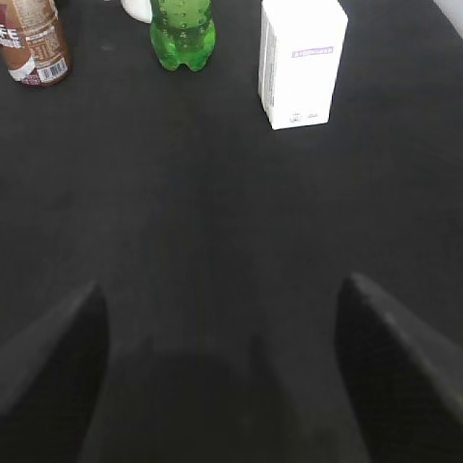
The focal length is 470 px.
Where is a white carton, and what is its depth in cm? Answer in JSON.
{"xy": [303, 31], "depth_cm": 30.8}
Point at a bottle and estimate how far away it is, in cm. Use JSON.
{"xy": [183, 36], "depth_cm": 39.2}
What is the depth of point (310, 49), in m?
0.32
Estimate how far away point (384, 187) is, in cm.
33.5
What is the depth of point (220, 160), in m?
0.35
